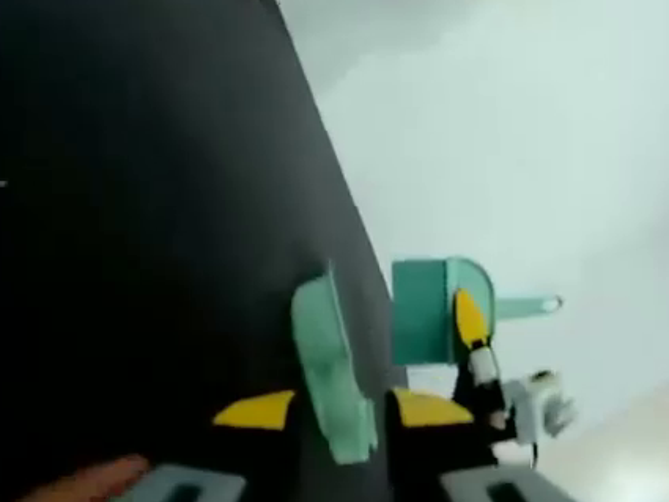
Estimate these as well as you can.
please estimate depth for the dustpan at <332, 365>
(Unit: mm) 191 mm.
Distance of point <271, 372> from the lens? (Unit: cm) 15.4 cm.
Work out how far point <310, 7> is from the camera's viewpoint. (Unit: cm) 40.1 cm.
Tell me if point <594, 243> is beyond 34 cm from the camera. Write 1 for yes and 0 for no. 1
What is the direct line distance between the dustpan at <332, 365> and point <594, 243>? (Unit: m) 1.059 m.
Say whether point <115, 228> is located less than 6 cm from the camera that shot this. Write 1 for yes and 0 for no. 0
